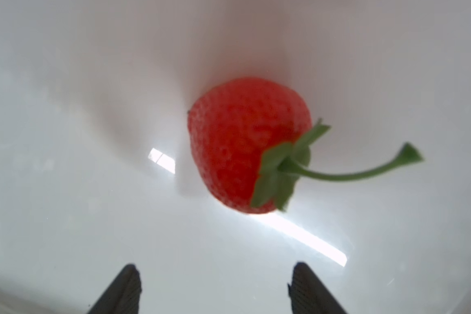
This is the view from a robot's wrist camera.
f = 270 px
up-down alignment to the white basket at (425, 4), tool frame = up: 8.1 centimeters
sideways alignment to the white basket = right: 6.5 centimeters
